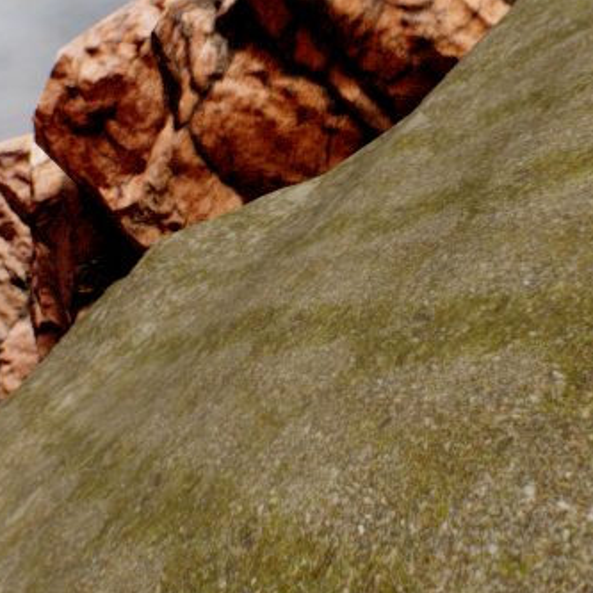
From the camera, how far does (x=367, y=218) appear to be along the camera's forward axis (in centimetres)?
1190

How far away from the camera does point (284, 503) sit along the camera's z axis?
229 inches

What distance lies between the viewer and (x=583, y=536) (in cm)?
350

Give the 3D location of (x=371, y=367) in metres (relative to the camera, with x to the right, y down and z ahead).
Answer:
(0.92, 0.80, 6.90)

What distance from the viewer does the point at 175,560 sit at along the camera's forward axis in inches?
247

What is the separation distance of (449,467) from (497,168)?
611 cm

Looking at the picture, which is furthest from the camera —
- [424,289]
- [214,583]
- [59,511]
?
[59,511]

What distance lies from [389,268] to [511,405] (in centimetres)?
453

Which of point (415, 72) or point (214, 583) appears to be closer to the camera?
point (214, 583)

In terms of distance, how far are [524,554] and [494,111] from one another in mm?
10274

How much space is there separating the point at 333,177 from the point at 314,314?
1251cm

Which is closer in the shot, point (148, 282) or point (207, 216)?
point (148, 282)

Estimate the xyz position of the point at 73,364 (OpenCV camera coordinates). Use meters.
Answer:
(-8.04, 2.26, 22.41)

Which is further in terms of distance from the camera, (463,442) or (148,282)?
(148,282)

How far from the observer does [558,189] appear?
717cm

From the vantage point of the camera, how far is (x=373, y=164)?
1454cm

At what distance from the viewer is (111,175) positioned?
28.5m

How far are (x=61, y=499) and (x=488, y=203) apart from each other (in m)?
9.24

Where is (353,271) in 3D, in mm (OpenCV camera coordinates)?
(1033, -491, 9955)

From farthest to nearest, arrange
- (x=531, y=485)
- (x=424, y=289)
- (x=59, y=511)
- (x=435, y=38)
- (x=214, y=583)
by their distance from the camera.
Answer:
(x=435, y=38) > (x=59, y=511) > (x=424, y=289) > (x=214, y=583) > (x=531, y=485)

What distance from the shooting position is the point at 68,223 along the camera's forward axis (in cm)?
3449

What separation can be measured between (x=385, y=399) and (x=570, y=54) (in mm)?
9669

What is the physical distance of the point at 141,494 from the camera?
8450 millimetres
